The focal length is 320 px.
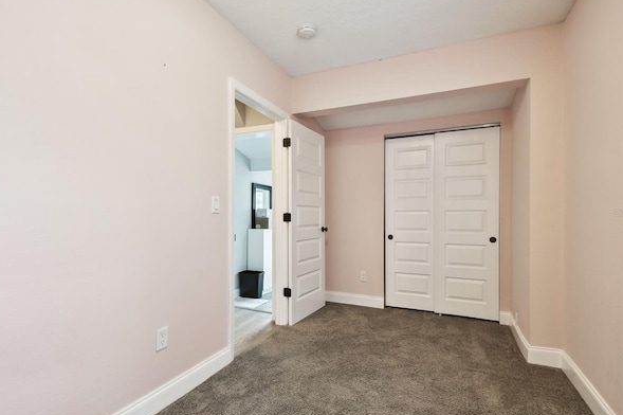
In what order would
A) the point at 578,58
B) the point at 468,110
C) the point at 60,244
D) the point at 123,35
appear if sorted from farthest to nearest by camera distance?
the point at 468,110
the point at 578,58
the point at 123,35
the point at 60,244

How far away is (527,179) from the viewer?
248cm

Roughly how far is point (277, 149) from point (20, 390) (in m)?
2.53

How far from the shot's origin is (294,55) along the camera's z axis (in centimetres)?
290

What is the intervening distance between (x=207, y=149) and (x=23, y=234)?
1163mm

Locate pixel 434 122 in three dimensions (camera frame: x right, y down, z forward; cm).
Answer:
(142, -98, 367)

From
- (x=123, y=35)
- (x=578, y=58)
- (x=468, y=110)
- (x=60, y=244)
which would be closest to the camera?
(x=60, y=244)

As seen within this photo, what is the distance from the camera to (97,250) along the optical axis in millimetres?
1515

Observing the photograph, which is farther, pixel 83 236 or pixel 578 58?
pixel 578 58

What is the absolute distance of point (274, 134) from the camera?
3.30 m

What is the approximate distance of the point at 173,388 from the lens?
6.20 feet

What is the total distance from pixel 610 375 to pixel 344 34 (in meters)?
2.74

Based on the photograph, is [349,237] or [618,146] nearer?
[618,146]

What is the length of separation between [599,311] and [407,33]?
227cm

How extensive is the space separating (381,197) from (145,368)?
9.75 ft

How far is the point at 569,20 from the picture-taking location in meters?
2.22

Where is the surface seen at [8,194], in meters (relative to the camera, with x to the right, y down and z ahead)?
(-1.14, -0.05, 1.21)

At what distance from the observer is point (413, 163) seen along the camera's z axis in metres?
3.80

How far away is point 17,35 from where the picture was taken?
125cm

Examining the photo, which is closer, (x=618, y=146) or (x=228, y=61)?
(x=618, y=146)

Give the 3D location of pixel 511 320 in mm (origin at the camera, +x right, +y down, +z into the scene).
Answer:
(2014, 1135, 3166)

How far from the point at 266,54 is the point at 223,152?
3.72 ft

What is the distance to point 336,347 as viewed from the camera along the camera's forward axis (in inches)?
105
